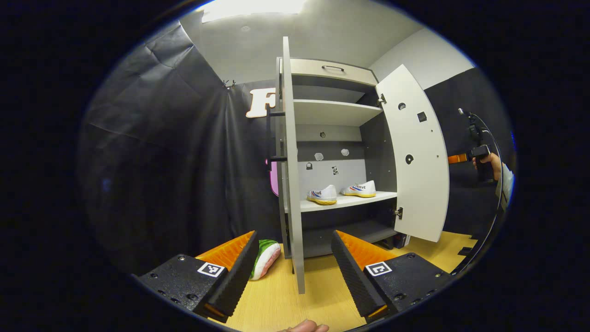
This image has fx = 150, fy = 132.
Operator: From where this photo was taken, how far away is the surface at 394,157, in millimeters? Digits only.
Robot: 526
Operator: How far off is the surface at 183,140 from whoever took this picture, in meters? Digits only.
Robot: 0.524
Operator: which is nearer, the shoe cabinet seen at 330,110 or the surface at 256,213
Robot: shoe cabinet seen at 330,110
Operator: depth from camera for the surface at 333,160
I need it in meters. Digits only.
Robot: 0.761
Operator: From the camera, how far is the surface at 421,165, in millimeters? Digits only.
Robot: 373
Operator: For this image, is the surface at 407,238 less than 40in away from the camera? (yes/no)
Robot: yes
